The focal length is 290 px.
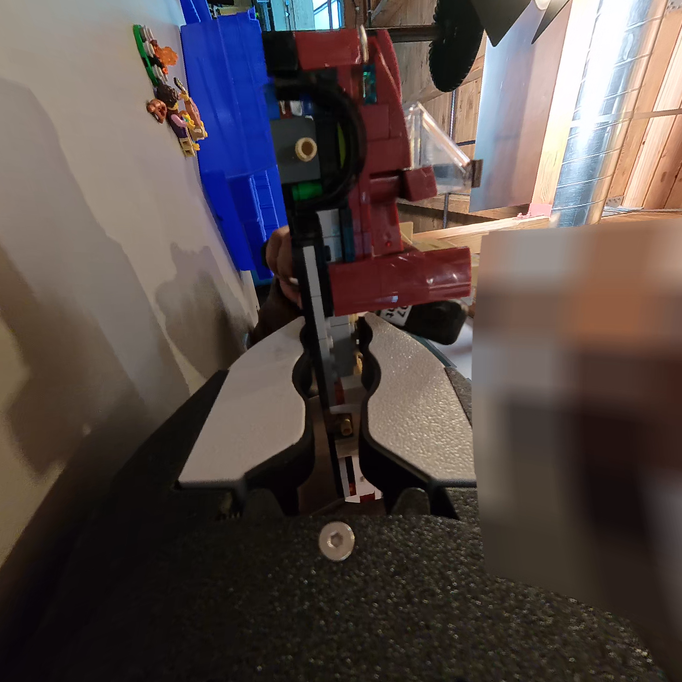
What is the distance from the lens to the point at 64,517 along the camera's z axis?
6.5 cm

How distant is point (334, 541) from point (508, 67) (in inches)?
105.87

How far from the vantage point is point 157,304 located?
0.138 m

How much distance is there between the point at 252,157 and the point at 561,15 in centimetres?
266.7

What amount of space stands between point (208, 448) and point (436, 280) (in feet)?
0.263

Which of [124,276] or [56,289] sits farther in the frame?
[124,276]

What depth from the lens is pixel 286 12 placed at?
4919 millimetres

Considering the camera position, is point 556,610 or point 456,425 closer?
point 556,610

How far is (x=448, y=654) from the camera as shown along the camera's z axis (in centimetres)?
3.9

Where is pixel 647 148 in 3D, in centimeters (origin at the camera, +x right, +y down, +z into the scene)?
(201.1, -126.4, 194.7)

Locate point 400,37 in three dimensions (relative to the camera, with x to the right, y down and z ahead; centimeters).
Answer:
(25.8, -130.8, 126.5)

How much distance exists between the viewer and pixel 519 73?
1870 millimetres

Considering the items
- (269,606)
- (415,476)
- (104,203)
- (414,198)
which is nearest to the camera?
(269,606)

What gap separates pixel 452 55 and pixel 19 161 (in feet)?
6.114

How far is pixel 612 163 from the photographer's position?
1575 millimetres

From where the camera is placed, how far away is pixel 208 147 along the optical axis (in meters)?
0.322

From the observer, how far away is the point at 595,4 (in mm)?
1604

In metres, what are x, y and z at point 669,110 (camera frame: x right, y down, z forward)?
(1.846, -1.300, 1.671)

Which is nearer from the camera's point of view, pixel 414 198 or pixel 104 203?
pixel 414 198

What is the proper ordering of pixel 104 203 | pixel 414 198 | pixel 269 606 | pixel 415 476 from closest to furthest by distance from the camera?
pixel 269 606
pixel 415 476
pixel 414 198
pixel 104 203

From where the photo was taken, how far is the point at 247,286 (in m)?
0.538

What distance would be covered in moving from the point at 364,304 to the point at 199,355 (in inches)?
5.23

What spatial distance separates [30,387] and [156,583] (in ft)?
0.169
